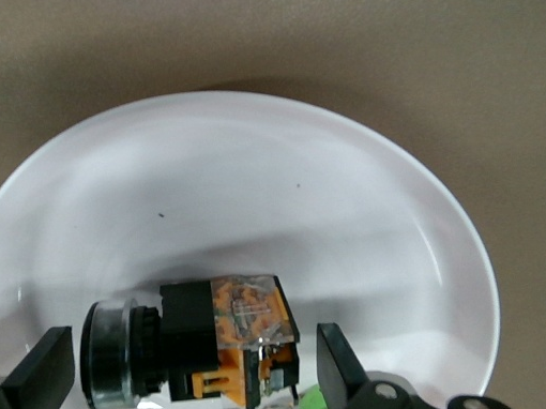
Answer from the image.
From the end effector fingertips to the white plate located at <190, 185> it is 6 centimetres.
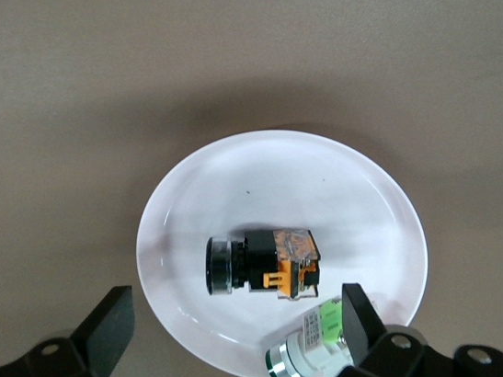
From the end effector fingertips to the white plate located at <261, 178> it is 8 centimetres.
